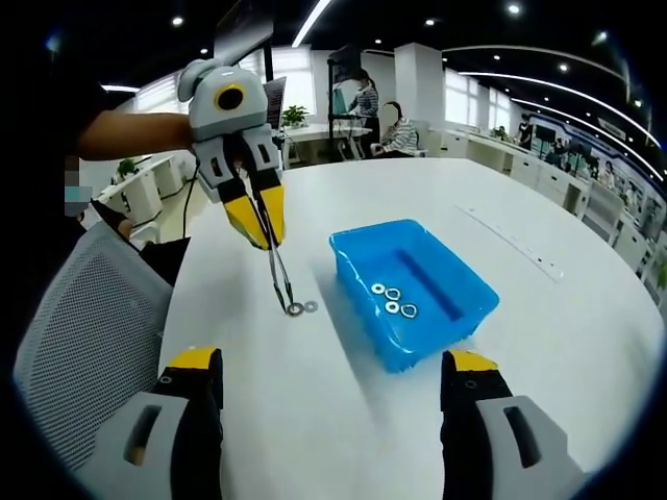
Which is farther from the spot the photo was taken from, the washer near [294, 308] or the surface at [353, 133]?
The surface at [353, 133].
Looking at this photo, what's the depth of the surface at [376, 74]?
327 centimetres.
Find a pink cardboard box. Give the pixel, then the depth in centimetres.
Not in the image.
